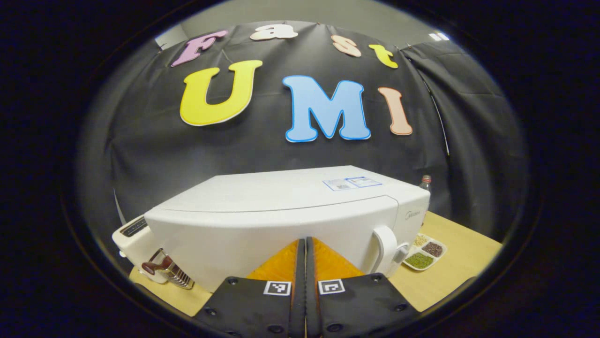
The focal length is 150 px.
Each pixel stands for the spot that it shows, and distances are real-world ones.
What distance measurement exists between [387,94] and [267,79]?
24.44 inches

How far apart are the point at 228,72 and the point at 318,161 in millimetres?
578

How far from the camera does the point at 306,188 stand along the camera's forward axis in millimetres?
239

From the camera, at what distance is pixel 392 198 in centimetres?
16.7

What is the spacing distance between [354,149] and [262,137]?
36.6 centimetres

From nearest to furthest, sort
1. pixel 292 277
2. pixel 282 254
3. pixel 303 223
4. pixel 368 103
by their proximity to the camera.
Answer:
pixel 292 277 → pixel 282 254 → pixel 303 223 → pixel 368 103

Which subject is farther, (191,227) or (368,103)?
(368,103)

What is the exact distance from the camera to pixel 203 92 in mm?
420

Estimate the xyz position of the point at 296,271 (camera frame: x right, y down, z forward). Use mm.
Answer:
(-3, 84, 88)

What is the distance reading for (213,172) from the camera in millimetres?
474

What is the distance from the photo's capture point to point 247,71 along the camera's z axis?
0.455 meters

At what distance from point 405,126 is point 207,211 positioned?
894mm

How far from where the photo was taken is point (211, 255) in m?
0.142

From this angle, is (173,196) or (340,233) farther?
(173,196)

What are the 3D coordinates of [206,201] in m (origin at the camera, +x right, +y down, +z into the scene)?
(-0.145, 0.051, 0.194)

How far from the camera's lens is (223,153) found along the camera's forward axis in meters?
0.476

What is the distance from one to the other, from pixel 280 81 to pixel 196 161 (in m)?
0.475

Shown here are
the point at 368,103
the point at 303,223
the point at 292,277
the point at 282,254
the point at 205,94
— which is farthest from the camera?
the point at 368,103

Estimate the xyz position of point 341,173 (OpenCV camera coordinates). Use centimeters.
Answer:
(9.8, 0.4, 34.7)

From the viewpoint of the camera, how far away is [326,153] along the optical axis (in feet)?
1.835

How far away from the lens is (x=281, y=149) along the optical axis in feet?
1.733

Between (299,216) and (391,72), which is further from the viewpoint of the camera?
(391,72)

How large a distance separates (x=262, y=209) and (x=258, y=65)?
0.650m
